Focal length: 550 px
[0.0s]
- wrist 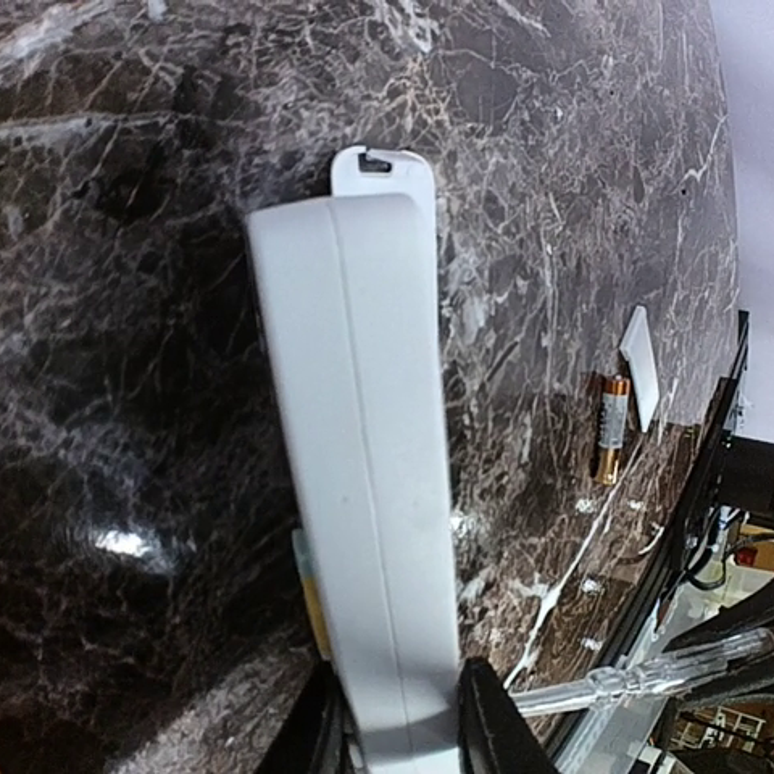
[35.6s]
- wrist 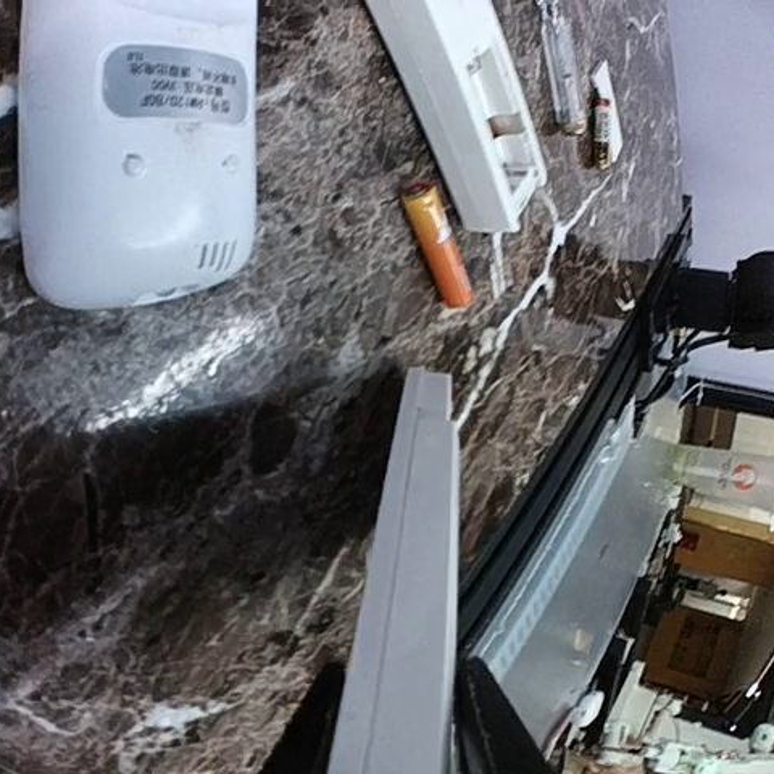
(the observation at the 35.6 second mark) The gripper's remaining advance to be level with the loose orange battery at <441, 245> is 10 centimetres.
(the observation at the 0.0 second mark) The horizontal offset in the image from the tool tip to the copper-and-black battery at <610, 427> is 8 centimetres to the right.
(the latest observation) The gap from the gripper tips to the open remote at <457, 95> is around 14 centimetres.
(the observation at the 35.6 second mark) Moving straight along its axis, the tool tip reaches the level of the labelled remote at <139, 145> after 2 centimetres.
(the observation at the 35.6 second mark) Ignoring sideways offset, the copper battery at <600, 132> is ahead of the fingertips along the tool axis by 25 centimetres.
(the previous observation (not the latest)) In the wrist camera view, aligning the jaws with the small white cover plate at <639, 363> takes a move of 11 centimetres to the right and 0 centimetres up.
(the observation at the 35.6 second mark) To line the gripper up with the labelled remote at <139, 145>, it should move 4 centimetres to the left and 9 centimetres up.
